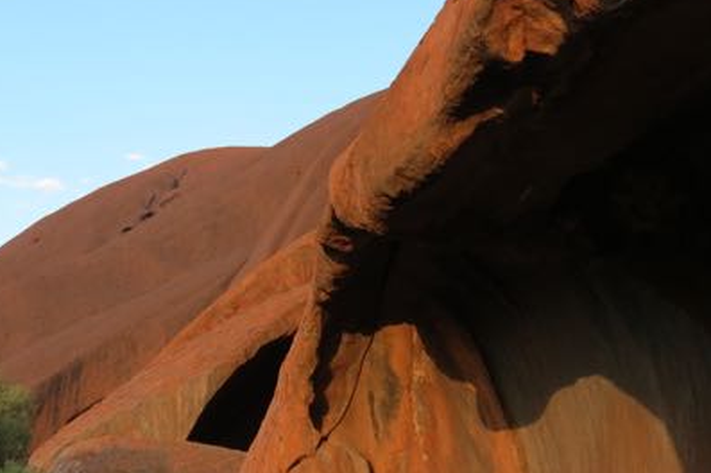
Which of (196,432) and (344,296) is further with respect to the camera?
(196,432)

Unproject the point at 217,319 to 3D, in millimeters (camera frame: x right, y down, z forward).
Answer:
(-3099, 1872, 28080)

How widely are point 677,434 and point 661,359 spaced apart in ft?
1.74

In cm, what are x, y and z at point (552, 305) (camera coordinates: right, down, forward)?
(150, 53, 952)

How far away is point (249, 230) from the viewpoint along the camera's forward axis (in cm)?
4579

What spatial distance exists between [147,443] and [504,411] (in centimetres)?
1009

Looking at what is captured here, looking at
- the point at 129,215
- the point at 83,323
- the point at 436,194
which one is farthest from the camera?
the point at 129,215

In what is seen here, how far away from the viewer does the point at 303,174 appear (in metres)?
42.1

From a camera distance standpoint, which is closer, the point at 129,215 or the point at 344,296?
the point at 344,296

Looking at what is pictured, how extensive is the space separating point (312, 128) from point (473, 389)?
3731 cm

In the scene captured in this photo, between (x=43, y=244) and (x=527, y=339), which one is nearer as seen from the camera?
(x=527, y=339)

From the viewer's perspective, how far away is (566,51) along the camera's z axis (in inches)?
242

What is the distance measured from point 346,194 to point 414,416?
2926 millimetres

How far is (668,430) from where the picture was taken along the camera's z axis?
28.5 feet

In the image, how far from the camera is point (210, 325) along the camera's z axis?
92.3 ft

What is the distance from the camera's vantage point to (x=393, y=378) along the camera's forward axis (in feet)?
35.1

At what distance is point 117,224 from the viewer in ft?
182

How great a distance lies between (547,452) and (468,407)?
2.70 feet

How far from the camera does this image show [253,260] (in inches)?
1509

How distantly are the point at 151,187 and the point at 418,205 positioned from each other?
51090mm

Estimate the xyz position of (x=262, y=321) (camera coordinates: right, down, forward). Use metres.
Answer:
(-1.78, 1.63, 23.89)

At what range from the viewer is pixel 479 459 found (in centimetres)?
1027

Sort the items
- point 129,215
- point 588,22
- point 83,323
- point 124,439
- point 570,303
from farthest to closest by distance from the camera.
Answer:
point 129,215
point 83,323
point 124,439
point 570,303
point 588,22
